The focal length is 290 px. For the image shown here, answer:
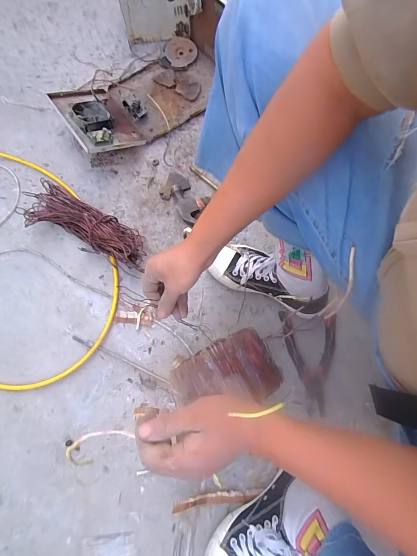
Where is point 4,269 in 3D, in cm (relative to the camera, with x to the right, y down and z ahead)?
(-44.2, -1.9, 63.3)

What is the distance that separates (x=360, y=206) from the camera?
332 mm

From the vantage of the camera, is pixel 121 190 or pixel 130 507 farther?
pixel 121 190

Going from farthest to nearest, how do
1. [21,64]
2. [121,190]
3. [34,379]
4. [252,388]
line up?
[21,64]
[121,190]
[34,379]
[252,388]

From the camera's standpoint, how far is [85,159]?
0.723 meters

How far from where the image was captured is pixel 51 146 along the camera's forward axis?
0.741 metres

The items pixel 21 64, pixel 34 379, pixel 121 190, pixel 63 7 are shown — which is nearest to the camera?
pixel 34 379

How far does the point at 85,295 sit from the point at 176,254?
32.7 cm

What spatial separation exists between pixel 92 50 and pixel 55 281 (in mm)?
690

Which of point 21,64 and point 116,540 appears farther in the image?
point 21,64

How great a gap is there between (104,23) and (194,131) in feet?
1.628

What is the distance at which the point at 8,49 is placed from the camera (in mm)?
848

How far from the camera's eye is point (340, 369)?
56.6 centimetres

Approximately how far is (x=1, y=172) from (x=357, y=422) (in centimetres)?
94.0

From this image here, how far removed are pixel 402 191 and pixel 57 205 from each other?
2.081 feet

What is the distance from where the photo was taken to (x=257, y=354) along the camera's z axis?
446mm

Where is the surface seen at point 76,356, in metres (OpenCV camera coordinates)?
(-0.259, 0.154, 0.574)

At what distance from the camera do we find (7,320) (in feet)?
1.987

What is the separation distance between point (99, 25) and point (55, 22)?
0.415 feet

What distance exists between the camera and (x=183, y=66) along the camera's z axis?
792mm

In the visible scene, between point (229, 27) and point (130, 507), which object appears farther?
point (130, 507)

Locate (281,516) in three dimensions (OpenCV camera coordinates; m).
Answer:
(0.104, 0.342, 0.419)

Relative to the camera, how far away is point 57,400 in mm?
554
